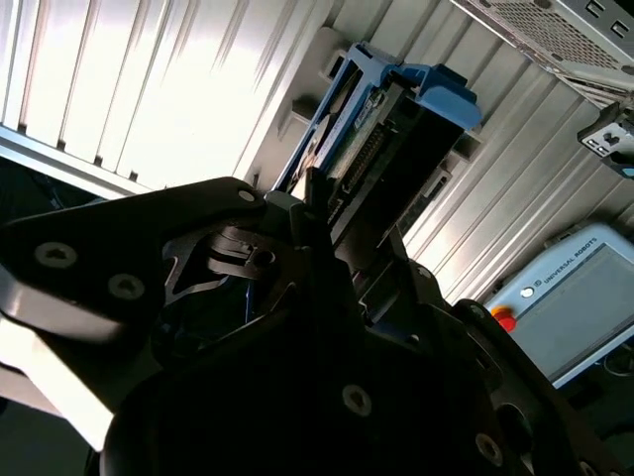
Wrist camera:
**Question:** quick check: the spot at (367, 213) or the spot at (136, 57) closer to cam? Reply in plain English.
**Answer:** The nearer to the camera, of the spot at (367, 213) and the spot at (136, 57), is the spot at (367, 213).

**Question:** Which is further off, the spot at (590, 431) or the spot at (324, 72)? Reply in plain English.
**Answer:** Comparing the spot at (324, 72) and the spot at (590, 431), the more distant object is the spot at (324, 72).

**Question:** Say the depth of the spot at (533, 142). Measure in centimeters. Reply in plain English.
**Answer:** The distance from the camera to the spot at (533, 142) is 45.0 centimetres.

